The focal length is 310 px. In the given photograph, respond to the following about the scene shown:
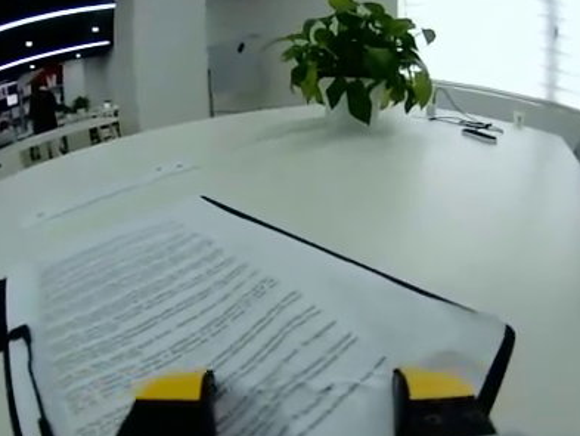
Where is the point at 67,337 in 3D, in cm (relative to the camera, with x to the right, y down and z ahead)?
(-12.6, 6.5, 13.1)

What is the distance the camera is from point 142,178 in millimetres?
426

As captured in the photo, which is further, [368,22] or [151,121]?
[151,121]

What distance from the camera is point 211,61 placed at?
10.768ft

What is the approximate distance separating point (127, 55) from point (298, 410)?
9.669ft

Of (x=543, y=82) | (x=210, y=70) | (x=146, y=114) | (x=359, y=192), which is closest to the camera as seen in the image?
(x=359, y=192)

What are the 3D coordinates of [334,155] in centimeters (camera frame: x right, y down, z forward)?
(7.0, -10.0, 49.0)

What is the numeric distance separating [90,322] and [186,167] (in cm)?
35.0

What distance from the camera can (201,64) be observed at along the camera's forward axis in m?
2.634

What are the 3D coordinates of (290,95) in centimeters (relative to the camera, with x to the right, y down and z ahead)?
(-0.9, -118.2, 284.2)

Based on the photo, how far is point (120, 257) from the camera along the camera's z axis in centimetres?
20.7

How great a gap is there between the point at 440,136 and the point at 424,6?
1.895 meters

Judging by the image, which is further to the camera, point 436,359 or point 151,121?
point 151,121

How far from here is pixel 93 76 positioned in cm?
515.4

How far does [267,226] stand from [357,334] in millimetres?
146

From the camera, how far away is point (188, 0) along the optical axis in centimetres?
224.0

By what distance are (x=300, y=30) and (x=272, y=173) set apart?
9.173 feet

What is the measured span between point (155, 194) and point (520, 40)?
2.336 m

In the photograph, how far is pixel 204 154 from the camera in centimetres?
53.6

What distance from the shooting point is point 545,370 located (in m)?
0.107

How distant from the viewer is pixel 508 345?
12.8 centimetres

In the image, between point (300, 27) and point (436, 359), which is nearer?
point (436, 359)

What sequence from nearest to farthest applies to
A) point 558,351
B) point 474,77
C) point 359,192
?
1. point 558,351
2. point 359,192
3. point 474,77
